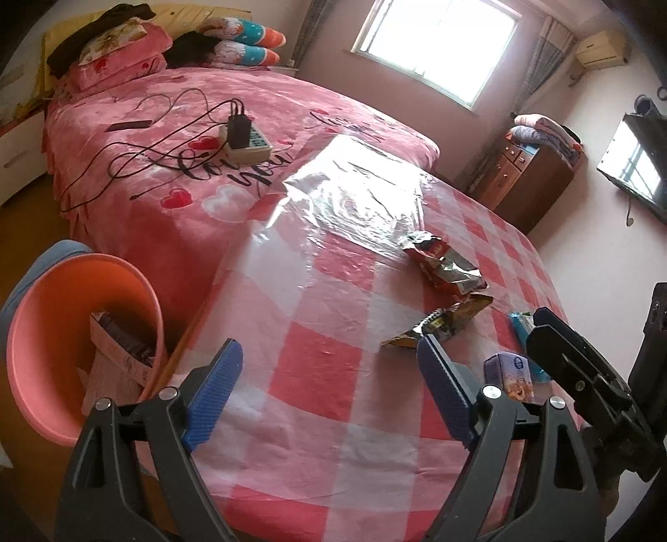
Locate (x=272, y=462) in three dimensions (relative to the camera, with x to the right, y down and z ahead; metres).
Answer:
(-0.030, 0.098, 0.103)

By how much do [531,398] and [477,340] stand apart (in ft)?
0.291

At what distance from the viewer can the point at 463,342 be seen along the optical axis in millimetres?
216

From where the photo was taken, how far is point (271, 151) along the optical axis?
1.672 ft

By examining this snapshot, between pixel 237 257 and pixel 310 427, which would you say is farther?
pixel 237 257

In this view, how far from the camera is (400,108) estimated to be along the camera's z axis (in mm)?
2154

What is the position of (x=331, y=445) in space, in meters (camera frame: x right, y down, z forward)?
(0.001, 0.101, 0.125)

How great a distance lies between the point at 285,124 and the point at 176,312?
0.664 meters

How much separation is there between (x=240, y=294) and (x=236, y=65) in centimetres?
204.1

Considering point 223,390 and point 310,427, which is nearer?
point 223,390

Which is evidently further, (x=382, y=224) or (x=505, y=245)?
(x=505, y=245)

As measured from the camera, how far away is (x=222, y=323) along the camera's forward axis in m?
0.132

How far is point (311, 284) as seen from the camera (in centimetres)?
20.1

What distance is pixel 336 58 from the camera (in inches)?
81.06

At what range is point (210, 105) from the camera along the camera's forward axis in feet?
2.229

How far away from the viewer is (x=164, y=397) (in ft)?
0.208

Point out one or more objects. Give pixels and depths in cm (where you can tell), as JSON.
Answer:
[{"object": "small purple cartoon carton", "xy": [510, 371], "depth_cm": 17.8}, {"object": "pink checked table", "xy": [317, 375], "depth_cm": 15.3}, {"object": "power strip", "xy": [251, 154], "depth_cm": 47.8}, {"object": "wooden dresser", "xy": [529, 175], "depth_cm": 111.4}, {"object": "orange bin", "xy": [53, 332]}, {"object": "crumpled red snack bag", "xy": [445, 267], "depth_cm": 24.7}]

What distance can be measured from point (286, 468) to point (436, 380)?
0.296ft
